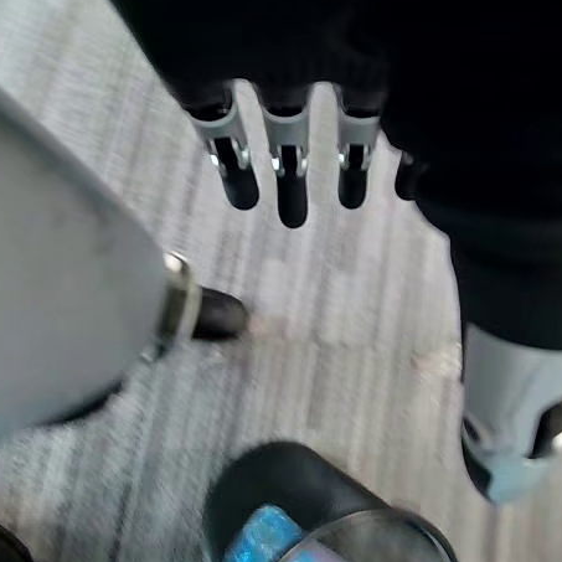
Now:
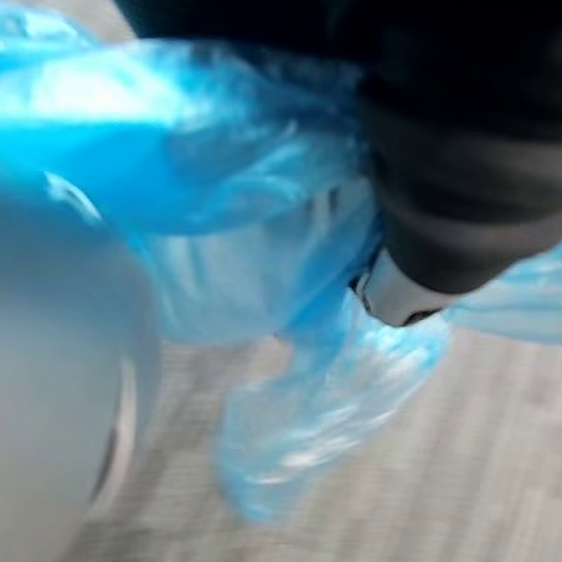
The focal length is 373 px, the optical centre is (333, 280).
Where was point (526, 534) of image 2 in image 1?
out of view
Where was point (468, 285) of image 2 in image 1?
on the gripper
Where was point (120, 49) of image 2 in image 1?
out of view
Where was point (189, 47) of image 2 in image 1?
out of view
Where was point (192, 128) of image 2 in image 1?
out of view
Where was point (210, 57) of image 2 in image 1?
out of view
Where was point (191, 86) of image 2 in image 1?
out of view
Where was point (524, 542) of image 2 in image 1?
out of view
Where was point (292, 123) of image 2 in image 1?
out of view
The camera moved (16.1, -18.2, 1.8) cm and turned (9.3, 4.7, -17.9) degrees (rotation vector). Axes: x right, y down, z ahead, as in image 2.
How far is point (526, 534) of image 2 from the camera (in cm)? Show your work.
In image 1: out of view, so can't triangulate
Estimated depth ≈ 87.3 cm
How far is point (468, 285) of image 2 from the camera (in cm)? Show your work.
In image 1: it moves with the camera, so can't triangulate
Estimated depth ≈ 6.6 cm
